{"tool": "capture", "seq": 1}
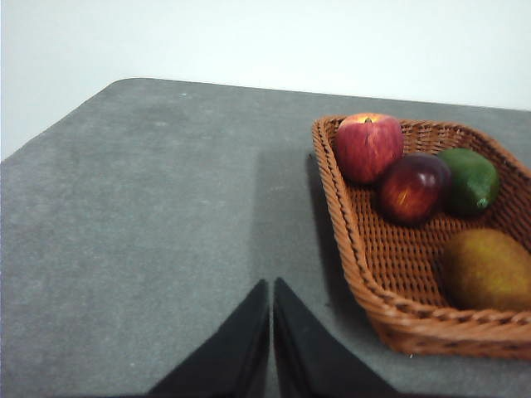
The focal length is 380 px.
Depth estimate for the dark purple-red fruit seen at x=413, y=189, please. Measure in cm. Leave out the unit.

31.8

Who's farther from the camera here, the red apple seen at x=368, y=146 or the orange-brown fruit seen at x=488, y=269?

red apple

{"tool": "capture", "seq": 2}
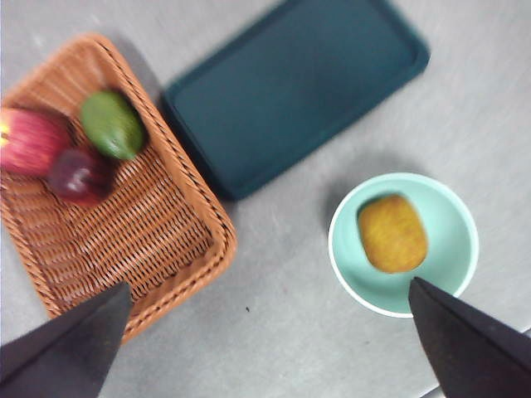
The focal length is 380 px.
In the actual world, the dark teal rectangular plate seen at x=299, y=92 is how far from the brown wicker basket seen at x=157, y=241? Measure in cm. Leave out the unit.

22.4

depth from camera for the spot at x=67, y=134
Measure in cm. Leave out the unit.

42.6

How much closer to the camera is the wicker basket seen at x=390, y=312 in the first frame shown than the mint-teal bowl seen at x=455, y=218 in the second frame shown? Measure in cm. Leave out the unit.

14.3

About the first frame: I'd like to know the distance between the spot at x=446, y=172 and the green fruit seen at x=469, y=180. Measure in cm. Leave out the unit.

2.9

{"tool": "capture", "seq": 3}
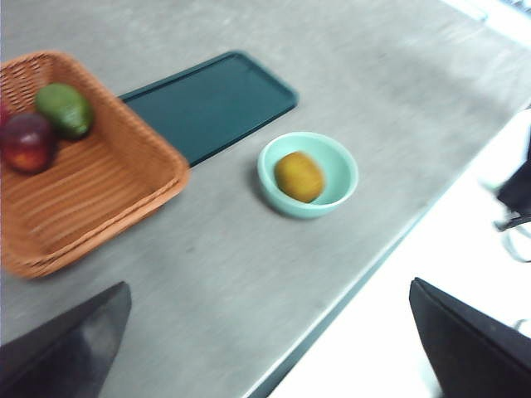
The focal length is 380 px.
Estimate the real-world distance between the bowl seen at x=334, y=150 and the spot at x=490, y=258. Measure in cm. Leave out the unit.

24.3

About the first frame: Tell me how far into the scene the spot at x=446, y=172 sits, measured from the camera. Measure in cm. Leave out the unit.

32.7

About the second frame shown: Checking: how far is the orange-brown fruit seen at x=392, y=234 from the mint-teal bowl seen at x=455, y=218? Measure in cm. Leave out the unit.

5.9

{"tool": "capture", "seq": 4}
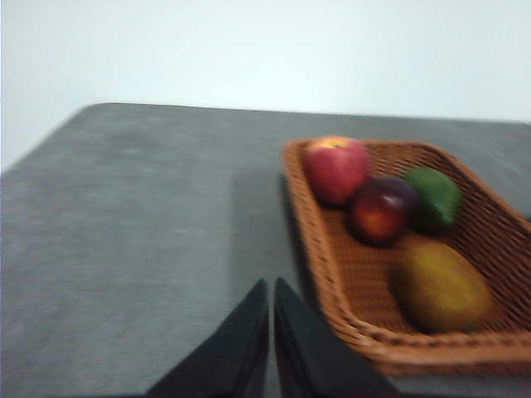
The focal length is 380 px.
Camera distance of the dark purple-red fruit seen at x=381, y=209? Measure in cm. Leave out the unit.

33.3

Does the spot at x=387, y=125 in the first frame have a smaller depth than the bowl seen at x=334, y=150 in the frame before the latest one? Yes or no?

Yes

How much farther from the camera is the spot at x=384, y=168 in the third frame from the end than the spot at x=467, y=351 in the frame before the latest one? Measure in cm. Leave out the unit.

29.5

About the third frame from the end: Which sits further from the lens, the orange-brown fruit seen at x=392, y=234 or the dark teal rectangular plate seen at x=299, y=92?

dark teal rectangular plate

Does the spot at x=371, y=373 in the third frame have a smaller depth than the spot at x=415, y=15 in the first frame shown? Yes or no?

Yes

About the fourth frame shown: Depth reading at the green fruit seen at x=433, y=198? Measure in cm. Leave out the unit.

35.8

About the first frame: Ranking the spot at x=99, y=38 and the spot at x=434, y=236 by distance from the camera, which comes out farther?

spot at x=99, y=38

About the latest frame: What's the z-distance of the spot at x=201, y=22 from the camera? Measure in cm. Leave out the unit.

63.1

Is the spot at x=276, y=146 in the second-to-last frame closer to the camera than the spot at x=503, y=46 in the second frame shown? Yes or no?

No

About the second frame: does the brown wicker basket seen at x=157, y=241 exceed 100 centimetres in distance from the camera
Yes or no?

No

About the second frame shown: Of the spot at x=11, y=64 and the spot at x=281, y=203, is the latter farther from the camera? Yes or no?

No

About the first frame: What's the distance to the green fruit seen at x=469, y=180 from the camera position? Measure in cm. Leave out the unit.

33.9

